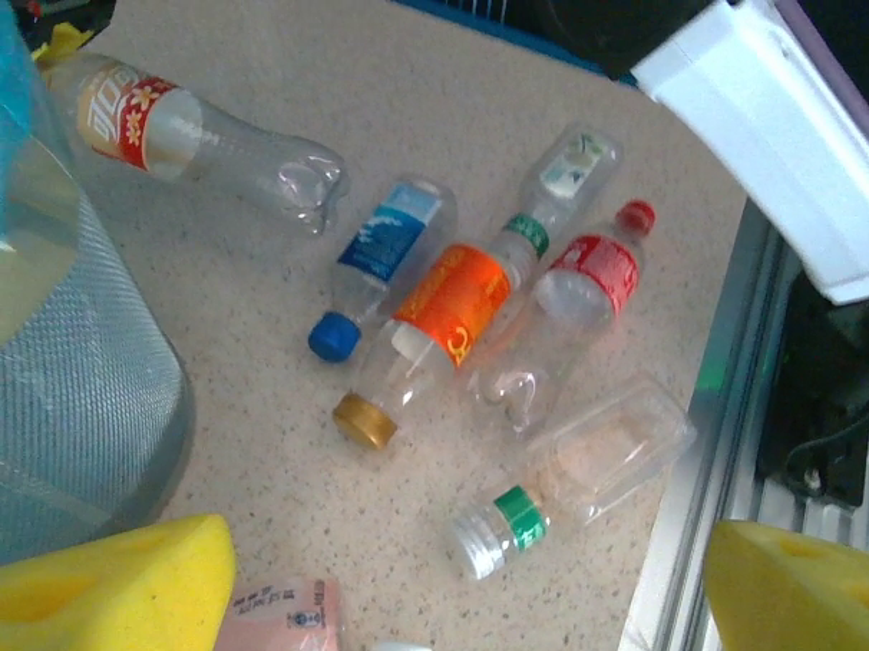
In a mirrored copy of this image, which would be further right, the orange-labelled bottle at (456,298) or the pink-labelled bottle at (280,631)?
the pink-labelled bottle
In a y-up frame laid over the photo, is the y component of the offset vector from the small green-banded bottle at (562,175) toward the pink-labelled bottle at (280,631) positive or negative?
negative
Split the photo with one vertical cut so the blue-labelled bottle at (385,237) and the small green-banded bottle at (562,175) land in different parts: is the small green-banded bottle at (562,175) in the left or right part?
right
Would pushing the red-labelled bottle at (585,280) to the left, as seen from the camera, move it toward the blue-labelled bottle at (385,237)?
yes
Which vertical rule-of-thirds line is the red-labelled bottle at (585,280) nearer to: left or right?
right
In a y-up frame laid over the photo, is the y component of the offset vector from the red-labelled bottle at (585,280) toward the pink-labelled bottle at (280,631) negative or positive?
negative
